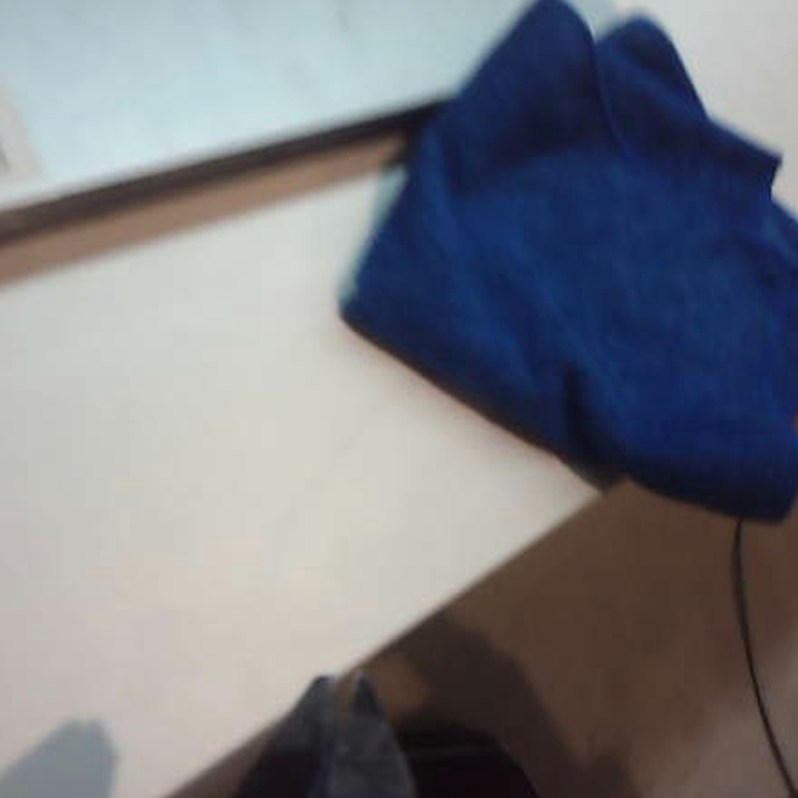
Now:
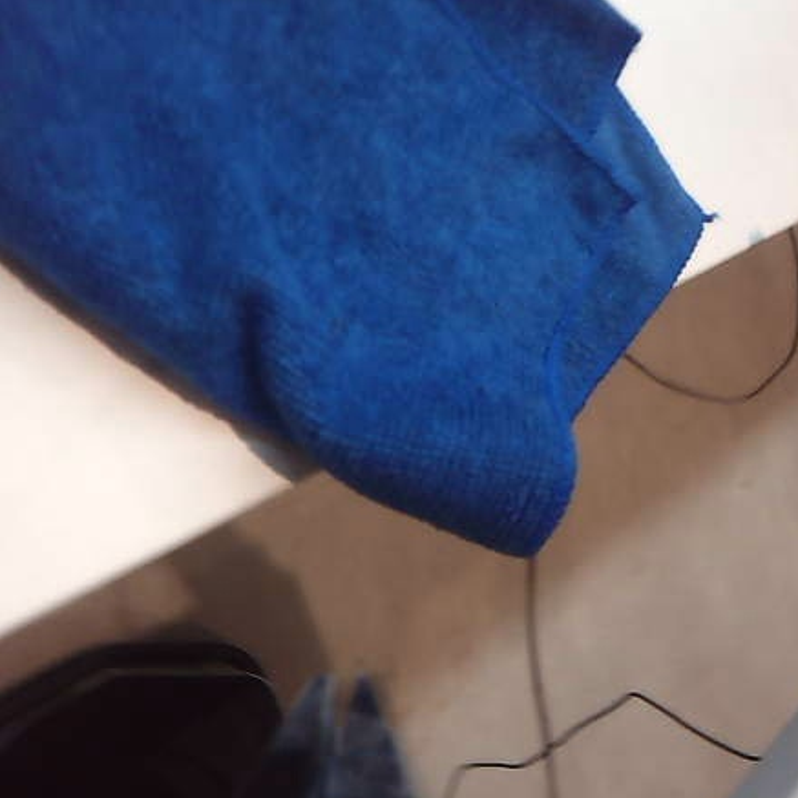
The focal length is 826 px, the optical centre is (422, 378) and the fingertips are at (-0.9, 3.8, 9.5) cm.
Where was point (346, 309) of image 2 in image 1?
[620, 373]
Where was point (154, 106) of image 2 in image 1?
[494, 270]
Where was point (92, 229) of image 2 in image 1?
[479, 345]
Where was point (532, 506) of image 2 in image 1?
[778, 481]
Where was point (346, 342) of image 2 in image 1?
[625, 392]
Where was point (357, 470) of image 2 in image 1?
[652, 470]
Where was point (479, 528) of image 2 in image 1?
[743, 501]
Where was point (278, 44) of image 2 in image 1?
[549, 219]
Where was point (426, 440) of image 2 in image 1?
[696, 446]
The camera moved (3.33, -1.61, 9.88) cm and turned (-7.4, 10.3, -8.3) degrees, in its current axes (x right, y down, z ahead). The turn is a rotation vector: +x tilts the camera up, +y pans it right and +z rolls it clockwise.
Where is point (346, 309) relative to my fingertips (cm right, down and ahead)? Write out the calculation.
Same point in image 1: (620, 373)
Lens distortion: small
Corrected for the turn = (620, 373) rotated by (7.4, -10.3, 8.3) degrees = (475, 285)
Shift in x = 475 - 346 = 129 px
Pixels from centre = 475 - 422 = 53 px
Depth = (focal length * move right - pixels from centre * move ahead) / shift = (826 * 3.33 - 53 * 9.88) / 129 = (2750.58 - 523.64) / 129 = 2226.94 / 129 = 17.3 cm
Right of the camera = (x - centre x) * depth / focal length = (346 - 422) * 17.3 / 826 = -1.6 cm
Down from the camera = (y - centre y) * depth / focal length = (309 - 378) * 17.3 / 826 = -1.4 cm
Offset = (right, down, depth) - fingertips = (-1.6, -1.4, 17.3) - (-0.9, 3.8, 9.5) = (-0.7, -5.2, 7.8) cm
If I closed now, would that point be between the fingertips? no
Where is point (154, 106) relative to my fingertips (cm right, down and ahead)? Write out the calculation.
Same point in image 1: (494, 270)
Lens distortion: small
Corrected for the turn = (494, 270) rotated by (7.4, -10.3, 8.3) degrees = (368, 160)
Shift in x = 368 - 154 = 214 px
Pixels from centre = 368 - 422 = -54 px
Depth = (focal length * move right - pixels from centre * move ahead) / shift = (826 * 3.33 - (-54) * 9.88) / 214 = (2750.58 - (-533.52)) / 214 = 3284.1 / 214 = 15.3 cm
Right of the camera = (x - centre x) * depth / focal length = (154 - 422) * 15.3 / 826 = -5.0 cm
Down from the camera = (y - centre y) * depth / focal length = (106 - 378) * 15.3 / 826 = -5.0 cm
Offset = (right, down, depth) - fingertips = (-5.0, -5.0, 15.3) - (-0.9, 3.8, 9.5) = (-4.1, -8.8, 5.8) cm
If I closed now, would that point be between the fingertips? no
